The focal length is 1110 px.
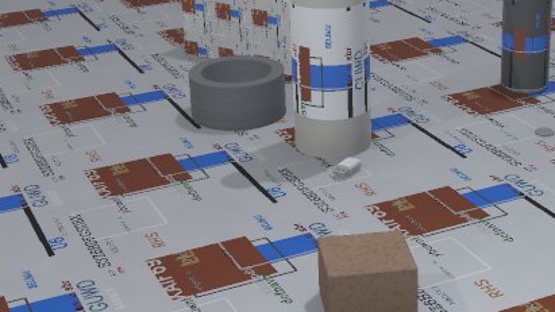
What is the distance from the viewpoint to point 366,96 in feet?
3.49

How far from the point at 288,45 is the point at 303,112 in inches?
9.06

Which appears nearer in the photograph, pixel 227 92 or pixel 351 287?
pixel 351 287

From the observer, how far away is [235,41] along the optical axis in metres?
1.33

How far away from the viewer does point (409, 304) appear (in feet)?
2.58

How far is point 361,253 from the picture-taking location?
2.622 ft

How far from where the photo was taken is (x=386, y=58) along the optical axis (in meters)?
1.33

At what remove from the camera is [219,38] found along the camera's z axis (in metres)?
1.34

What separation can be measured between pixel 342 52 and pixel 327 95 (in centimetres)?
4.5

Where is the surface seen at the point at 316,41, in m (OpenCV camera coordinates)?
(0.036, -0.107, 1.024)

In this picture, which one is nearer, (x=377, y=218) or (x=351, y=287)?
(x=351, y=287)

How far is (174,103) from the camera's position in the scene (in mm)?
1226

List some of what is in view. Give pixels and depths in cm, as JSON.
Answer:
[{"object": "can", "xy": [525, 27], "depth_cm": 117.3}, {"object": "box", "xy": [367, 281], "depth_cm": 77.6}]

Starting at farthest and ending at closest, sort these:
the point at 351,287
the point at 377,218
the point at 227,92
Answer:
the point at 227,92, the point at 377,218, the point at 351,287

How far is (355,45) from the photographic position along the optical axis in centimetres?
103.1

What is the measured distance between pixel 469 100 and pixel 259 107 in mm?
233

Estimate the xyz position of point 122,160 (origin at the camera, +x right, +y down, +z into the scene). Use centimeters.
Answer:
(-15.1, 0.4, 109.0)

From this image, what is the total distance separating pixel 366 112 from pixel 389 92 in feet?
0.54
